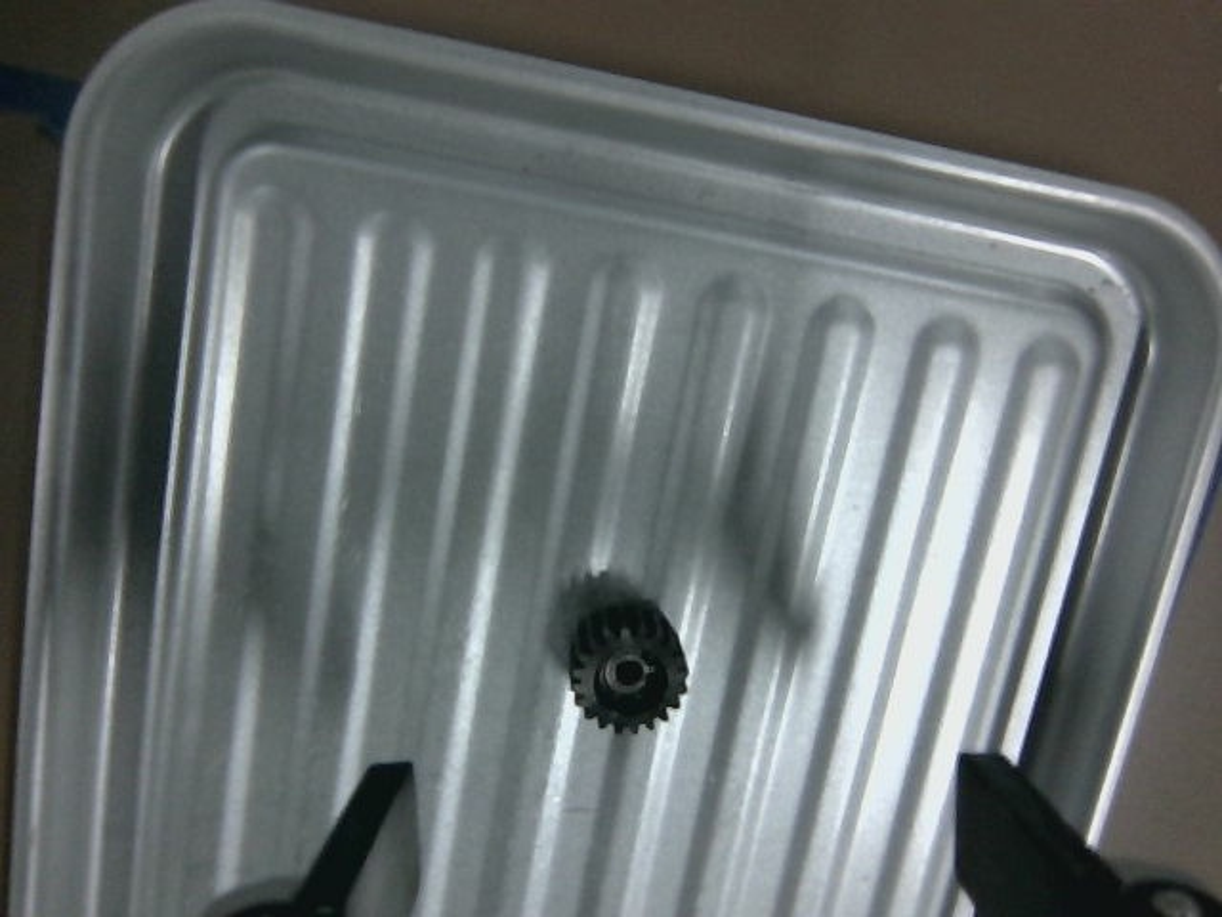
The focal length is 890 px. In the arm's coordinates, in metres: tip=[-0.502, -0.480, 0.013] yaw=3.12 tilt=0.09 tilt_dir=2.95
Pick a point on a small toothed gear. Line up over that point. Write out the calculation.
Small toothed gear: at (625, 654)
Going straight down, the gripper lands at: (667, 739)
Gap right in the picture ≈ -0.008 m
Gap up in the picture ≈ 0.022 m
Picture right, in the arm's axes = (cos(yaw), sin(yaw)) = (cos(3.12), sin(3.12)) = (-1.000, 0.022)
Picture up, in the arm's axes = (-sin(yaw), cos(yaw)) = (-0.022, -1.000)
Move = gap right × picture right + gap up × picture up = -0.008 × (-1.000, 0.022) + 0.022 × (-0.022, -1.000) = (0.008, -0.022) m
Target = tip + move = (-0.502, -0.480) + (0.008, -0.022) = (-0.494, -0.502) m
Distance to move = √(0.008² + (-0.022)²) = 0.023 m
Already lined up (within 0.02 m)? 0.023 ≥ 0.02, so no
